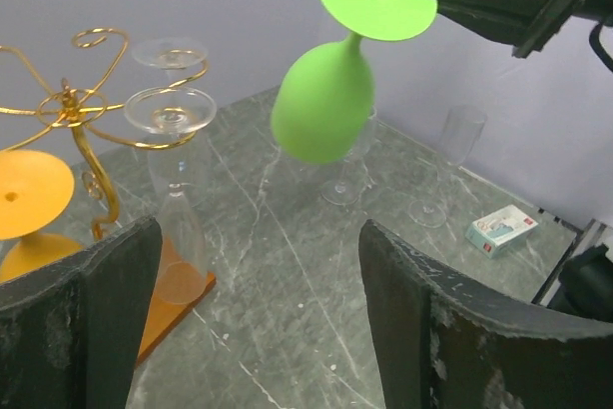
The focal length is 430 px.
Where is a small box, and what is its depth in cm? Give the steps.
Position in the image: (502, 229)
Edge pixels: (491, 213), (511, 245)
Size in the image = √((511 - 491)² + (245 - 213)²) = 38 px
Physical size ≈ 6.2 cm
Depth = focal length × physical size / size in the image = 430 × 6.2 / 38 = 70.2 cm
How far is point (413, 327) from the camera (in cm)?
8.9
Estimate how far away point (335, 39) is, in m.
1.055
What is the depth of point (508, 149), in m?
0.845
